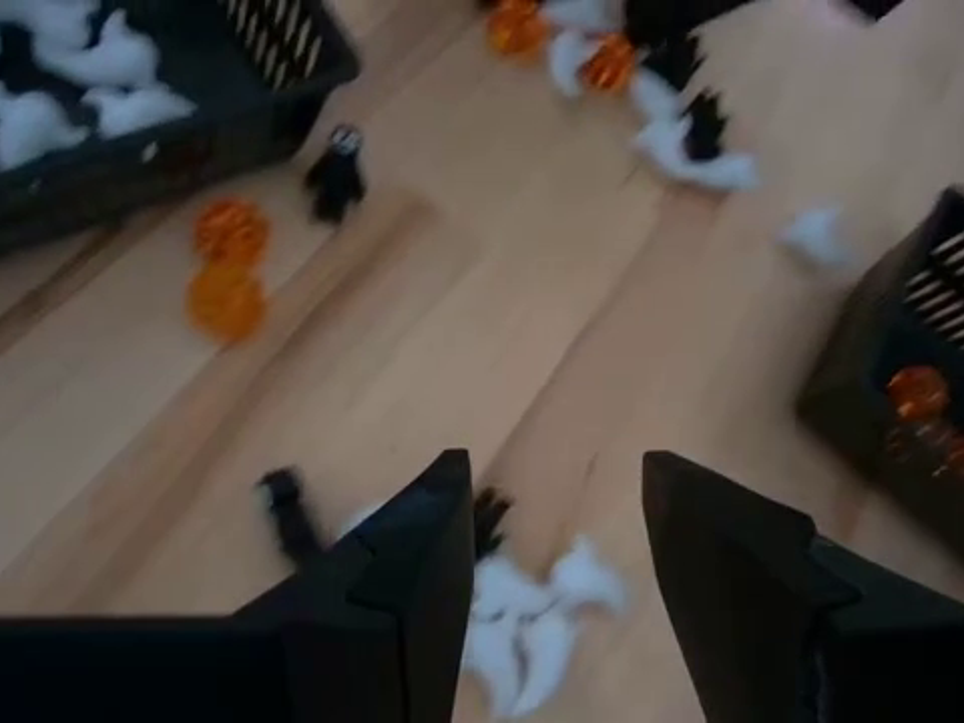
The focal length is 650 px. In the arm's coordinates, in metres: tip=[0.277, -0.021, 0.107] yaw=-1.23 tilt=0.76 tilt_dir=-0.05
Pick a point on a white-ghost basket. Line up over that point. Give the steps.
White-ghost basket: pixel (125, 177)
Where the gripper would land: (424, 538)
Offset right in the picture: about -0.097 m
Offset up in the picture: about 0.094 m
Picture right, in the arm's axes = (cos(yaw), sin(yaw)) = (cos(-1.23), sin(-1.23)) = (0.334, -0.942)
Picture up, in the arm's axes = (-sin(yaw), cos(yaw)) = (0.942, 0.334)
Move = offset right * picture right + offset up * picture up = -0.097 * (0.334, -0.942) + 0.094 * (0.942, 0.334) = (0.056, 0.123) m
New position = tip + move = (0.277, -0.021) + (0.056, 0.123) = (0.333, 0.102) m
Length of the move = sqrt(0.056^2 + 0.123^2) = 0.135 m
Lined up before the move (within 0.02 m)? 0.135 >= 0.02, so no
